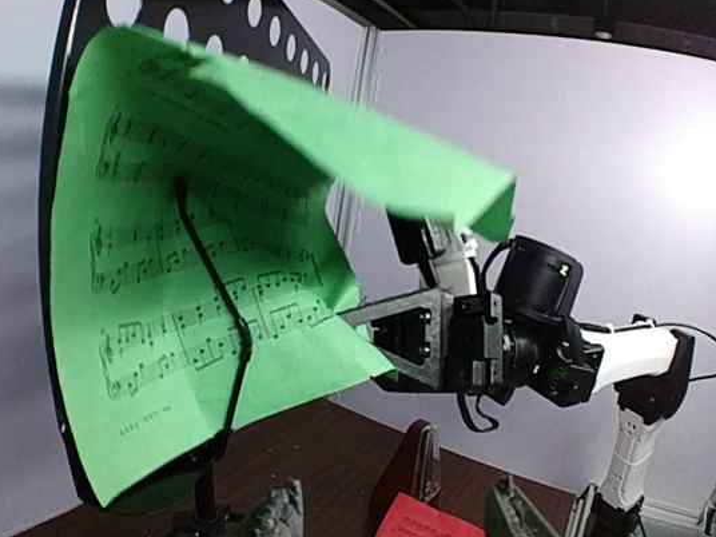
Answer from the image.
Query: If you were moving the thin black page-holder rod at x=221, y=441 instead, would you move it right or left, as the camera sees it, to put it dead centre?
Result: right
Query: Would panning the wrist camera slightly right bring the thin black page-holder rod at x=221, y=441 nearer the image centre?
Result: no
